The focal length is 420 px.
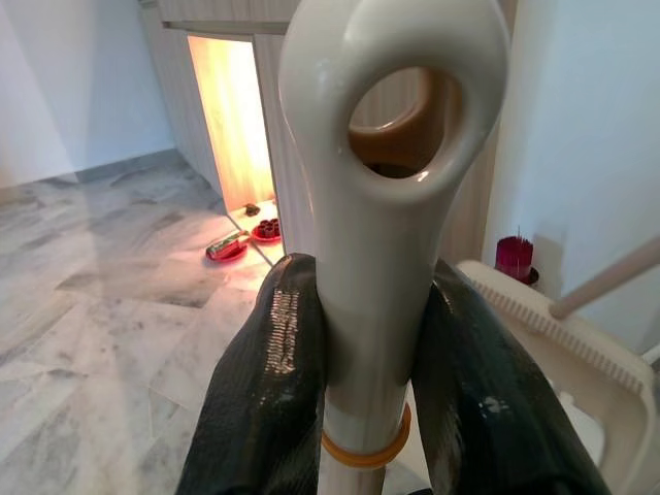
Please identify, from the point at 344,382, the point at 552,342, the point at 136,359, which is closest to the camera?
the point at 344,382

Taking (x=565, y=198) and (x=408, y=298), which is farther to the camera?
(x=565, y=198)

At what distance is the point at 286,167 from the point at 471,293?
1.047 m

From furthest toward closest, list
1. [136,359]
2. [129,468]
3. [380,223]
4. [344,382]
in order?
1. [136,359]
2. [129,468]
3. [344,382]
4. [380,223]

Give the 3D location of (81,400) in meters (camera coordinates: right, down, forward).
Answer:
(-0.644, 0.393, 1.074)

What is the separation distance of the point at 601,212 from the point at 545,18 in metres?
0.414

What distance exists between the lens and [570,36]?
32.53 inches

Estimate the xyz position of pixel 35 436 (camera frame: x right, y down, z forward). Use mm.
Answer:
(-705, 448, 997)

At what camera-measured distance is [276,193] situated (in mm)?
1215

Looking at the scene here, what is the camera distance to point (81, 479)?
90.6 centimetres

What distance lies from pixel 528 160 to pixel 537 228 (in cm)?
16.7

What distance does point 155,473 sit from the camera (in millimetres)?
902

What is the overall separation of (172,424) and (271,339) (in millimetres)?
1082

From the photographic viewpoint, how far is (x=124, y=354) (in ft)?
3.942

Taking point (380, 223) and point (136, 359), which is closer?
point (380, 223)

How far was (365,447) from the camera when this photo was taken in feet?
0.328

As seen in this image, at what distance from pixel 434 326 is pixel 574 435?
0.090 ft

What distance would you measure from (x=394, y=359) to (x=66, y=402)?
126.7cm

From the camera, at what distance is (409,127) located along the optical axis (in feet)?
0.223

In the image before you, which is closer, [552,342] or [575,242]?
[552,342]

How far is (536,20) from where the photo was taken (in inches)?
34.08

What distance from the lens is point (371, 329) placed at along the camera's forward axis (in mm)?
73

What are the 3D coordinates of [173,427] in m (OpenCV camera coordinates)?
(-0.378, 0.425, 0.990)
